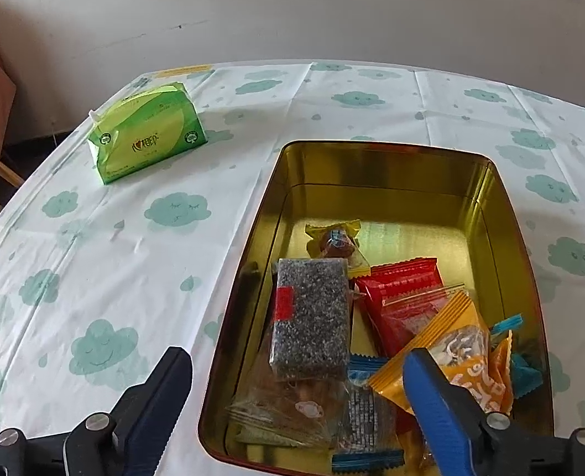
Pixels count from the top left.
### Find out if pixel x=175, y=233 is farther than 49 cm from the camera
no

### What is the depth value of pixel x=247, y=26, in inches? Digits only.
42.5

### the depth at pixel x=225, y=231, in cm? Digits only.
28.4

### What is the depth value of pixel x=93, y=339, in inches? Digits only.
8.9

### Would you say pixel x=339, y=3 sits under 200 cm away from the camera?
yes

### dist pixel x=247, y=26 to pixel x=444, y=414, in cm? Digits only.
131.9

